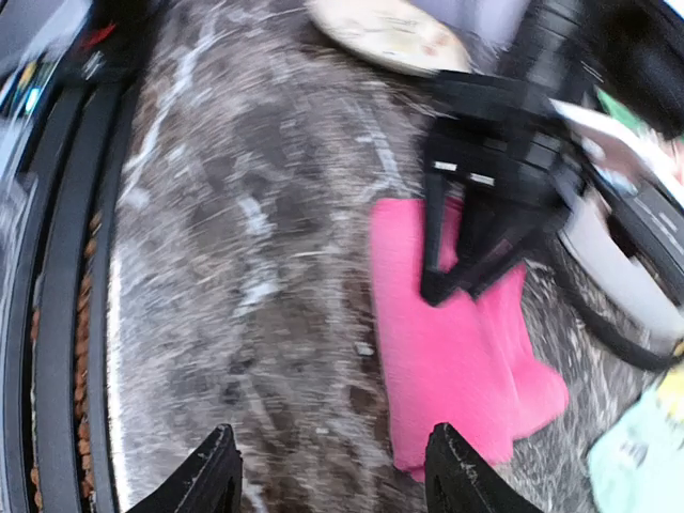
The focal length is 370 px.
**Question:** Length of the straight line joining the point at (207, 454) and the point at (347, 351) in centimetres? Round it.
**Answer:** 13

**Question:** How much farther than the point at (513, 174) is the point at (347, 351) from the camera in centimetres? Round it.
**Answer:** 6

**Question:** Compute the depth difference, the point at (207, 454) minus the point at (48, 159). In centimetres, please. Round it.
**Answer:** -11

